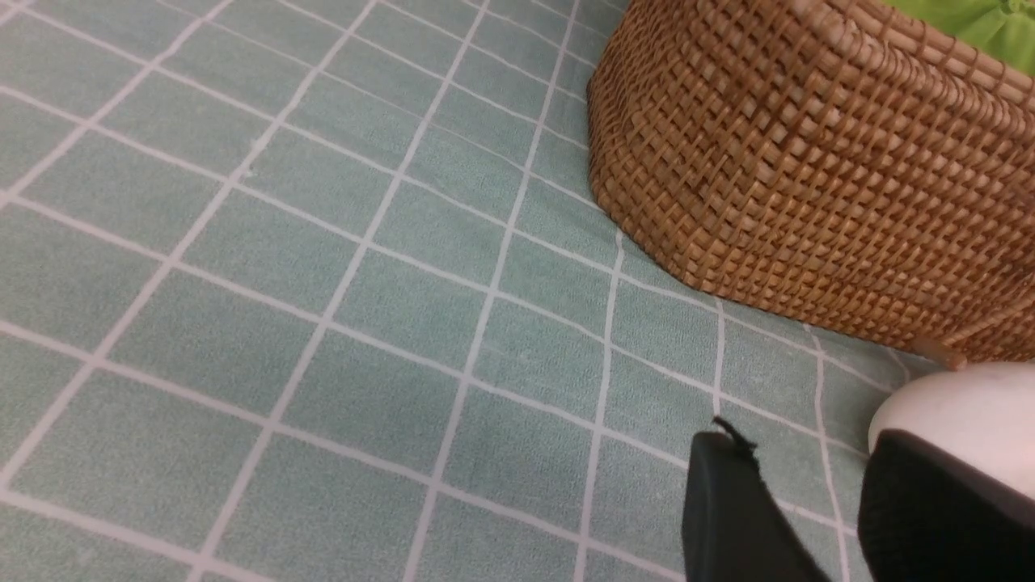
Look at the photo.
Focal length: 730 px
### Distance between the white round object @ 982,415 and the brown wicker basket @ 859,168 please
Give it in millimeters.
Approx. 102 millimetres

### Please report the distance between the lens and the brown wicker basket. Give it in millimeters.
Approx. 269 millimetres

